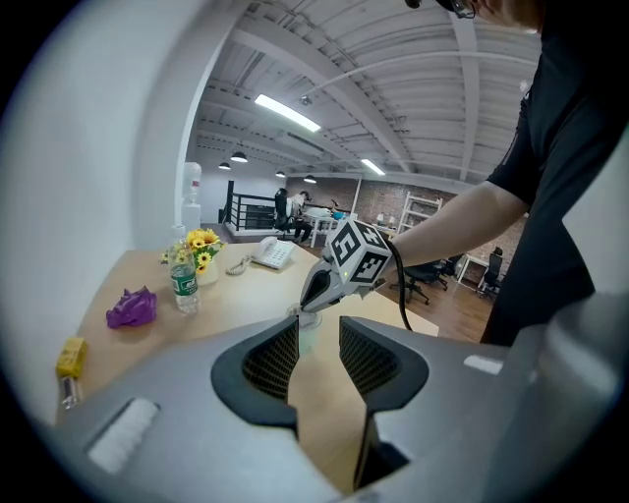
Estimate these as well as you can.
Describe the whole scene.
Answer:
A person in dark clothes holds a gripper with a black-and-white marker cube over a light wooden table, on which there are a bottle, yellow flowers, a telephone and a crumpled purple item. Behind the table is an open office with a white beamed ceiling, lit lamps, a brick wall, desks and chairs. Someone is sitting at a desk in the background.
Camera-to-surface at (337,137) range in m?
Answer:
about 3.57 metres
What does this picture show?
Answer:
A fisheye view over a gripper's dark jaws shows a person using another hand-held gripper at a wooden table in an office.
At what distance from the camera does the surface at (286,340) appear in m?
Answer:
about 0.08 metres
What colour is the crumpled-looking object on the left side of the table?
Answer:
Purple
